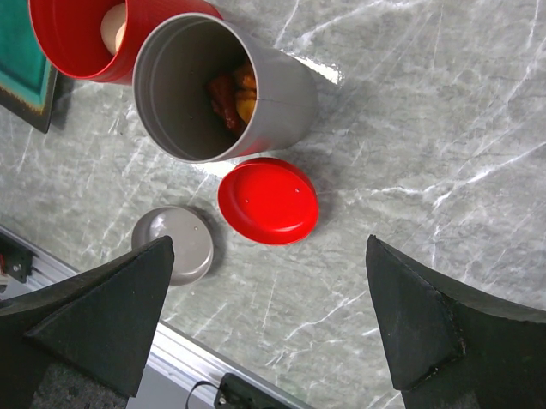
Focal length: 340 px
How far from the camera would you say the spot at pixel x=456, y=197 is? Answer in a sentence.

The camera is separated from the spot at pixel x=456, y=197 by 331 mm.

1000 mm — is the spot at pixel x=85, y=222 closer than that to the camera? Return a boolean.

True

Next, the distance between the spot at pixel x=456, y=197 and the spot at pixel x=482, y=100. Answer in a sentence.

The distance separating the spot at pixel x=456, y=197 and the spot at pixel x=482, y=100 is roughly 94 mm.

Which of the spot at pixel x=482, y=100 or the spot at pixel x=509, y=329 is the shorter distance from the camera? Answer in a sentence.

In the depth comparison of the spot at pixel x=482, y=100 and the spot at pixel x=509, y=329, the closer one is the spot at pixel x=509, y=329.

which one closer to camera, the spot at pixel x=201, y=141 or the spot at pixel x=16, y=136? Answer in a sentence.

For the spot at pixel x=201, y=141 versus the spot at pixel x=16, y=136, closer to the camera is the spot at pixel x=201, y=141.

